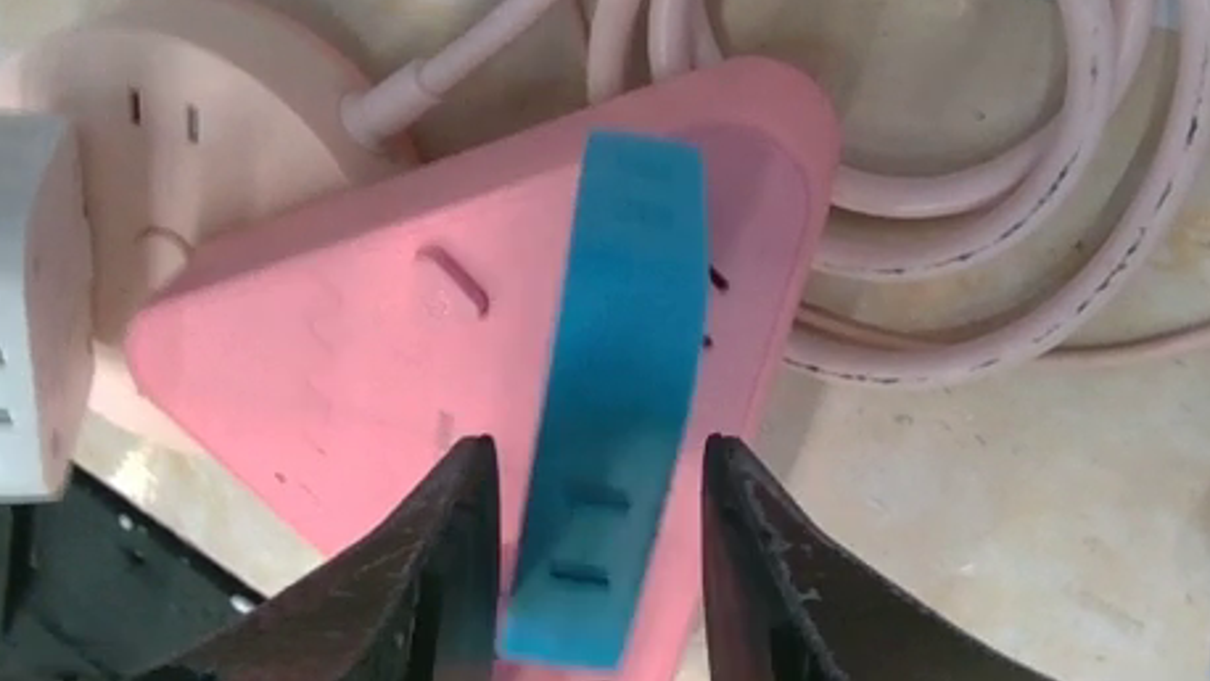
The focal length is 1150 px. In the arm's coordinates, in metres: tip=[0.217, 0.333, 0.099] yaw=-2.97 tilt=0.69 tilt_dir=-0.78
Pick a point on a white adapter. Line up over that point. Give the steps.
White adapter: pixel (6, 217)
Going straight down, the gripper lands at: (604, 455)
Error right in the image: about -0.110 m
Error up in the image: about 0.019 m
Image right, in the arm's axes = (cos(yaw), sin(yaw)) = (cos(-2.97), sin(-2.97)) = (-0.985, -0.171)
Image up, in the arm's axes = (-sin(yaw), cos(yaw)) = (0.171, -0.985)
Move = error right * image right + error up * image up = -0.110 * (-0.985, -0.171) + 0.019 * (0.171, -0.985) = (0.112, 0.000) m
Target = tip + move = (0.217, 0.333) + (0.112, 0.000) = (0.329, 0.333) m
Distance to move = sqrt(0.112^2 + 0.000^2) = 0.112 m
Lined up before the move (within 0.02 m)? 0.112 >= 0.02, so no
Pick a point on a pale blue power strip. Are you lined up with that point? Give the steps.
Pale blue power strip: pixel (638, 265)
Going straight down, the gripper lands at: (604, 455)
Error right in the image: about 0.009 m
Error up in the image: about 0.030 m
Image right, in the arm's axes = (cos(yaw), sin(yaw)) = (cos(-2.97), sin(-2.97)) = (-0.985, -0.171)
Image up, in the arm's axes = (-sin(yaw), cos(yaw)) = (0.171, -0.985)
Move = error right * image right + error up * image up = 0.009 * (-0.985, -0.171) + 0.030 * (0.171, -0.985) = (-0.004, -0.031) m
Target = tip + move = (0.217, 0.333) + (-0.004, -0.031) = (0.213, 0.302) m
Distance to move = sqrt((-0.004)^2 + (-0.031)^2) = 0.031 m
Lined up (within 0.02 m)? 0.031 >= 0.02, so no
